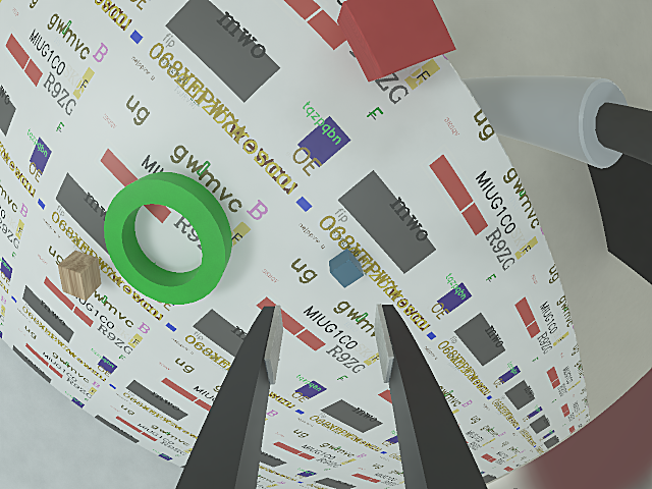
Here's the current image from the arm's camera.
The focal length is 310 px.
Which is nearer to us in this shot, the spot at (507, 288) or the block seen at (393, 34)? Answer in a sentence.
Between the spot at (507, 288) and the block seen at (393, 34), the lens is nearest to the block seen at (393, 34).
In the actual world, the block seen at (393, 34) is how far from the spot at (235, 170)? (Unit: millimetres) Roughly is fine. Answer in a sentence.
Between the block seen at (393, 34) and the spot at (235, 170), the distance is 150mm.
Please tell me the depth of the spot at (365, 204) as seen from the camera. (Unit: millimetres) Roughly is fine. Answer in a sentence.
In this image, the depth of the spot at (365, 204) is roughly 247mm.
Measure the spot at (350, 174) to the spot at (206, 7), straight line. (Unit: millimetres) Roughly is fine. Answer in a sentence.
The actual distance between the spot at (350, 174) and the spot at (206, 7) is close to 174mm.
Determine the distance from the cube seen at (345, 268) to the spot at (35, 186). (Unit: millimetres) Roughly is fine. Answer in a sentence.
The 3D distance between the cube seen at (345, 268) and the spot at (35, 186) comes to 328mm.
Give me the depth of the cube seen at (345, 268). (Unit: millimetres) Roughly is fine. Answer in a sentence.
Measured from the camera, the cube seen at (345, 268) is 249mm away.
Straight-line distance, the spot at (106, 184) to the spot at (507, 288)? (Unit: millimetres) Roughly is fine. Answer in a sentence.
The direct distance between the spot at (106, 184) and the spot at (507, 288) works out to 409mm.
